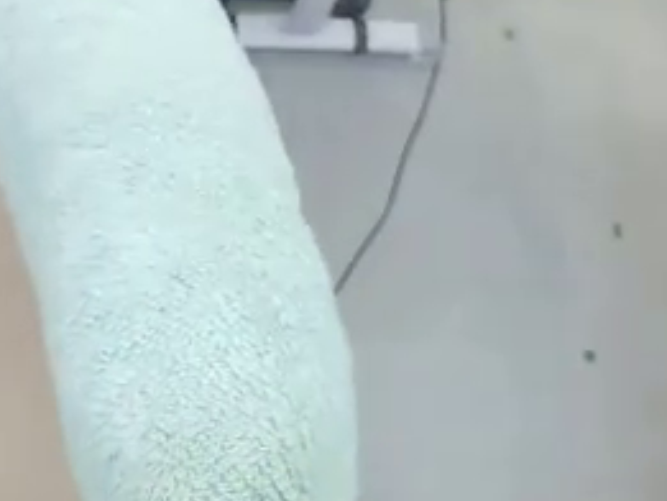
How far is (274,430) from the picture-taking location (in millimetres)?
117

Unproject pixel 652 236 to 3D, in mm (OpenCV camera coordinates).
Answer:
(609, -38, 1707)

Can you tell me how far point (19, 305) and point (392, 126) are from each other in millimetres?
1146

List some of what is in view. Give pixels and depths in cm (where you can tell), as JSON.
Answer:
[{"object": "grey-teal towel", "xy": [167, 325]}, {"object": "teal cone", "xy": [167, 379], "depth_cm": 11.6}]

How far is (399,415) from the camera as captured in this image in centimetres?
151.1

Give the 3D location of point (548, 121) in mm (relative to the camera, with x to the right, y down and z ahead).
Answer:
(401, -243, 1697)

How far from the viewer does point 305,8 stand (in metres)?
1.45

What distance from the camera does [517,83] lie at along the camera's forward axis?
1.70 meters

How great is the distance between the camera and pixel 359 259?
154.7cm

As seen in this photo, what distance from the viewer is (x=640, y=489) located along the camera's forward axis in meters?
1.60

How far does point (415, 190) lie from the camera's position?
1599 millimetres

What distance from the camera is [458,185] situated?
1.62 meters
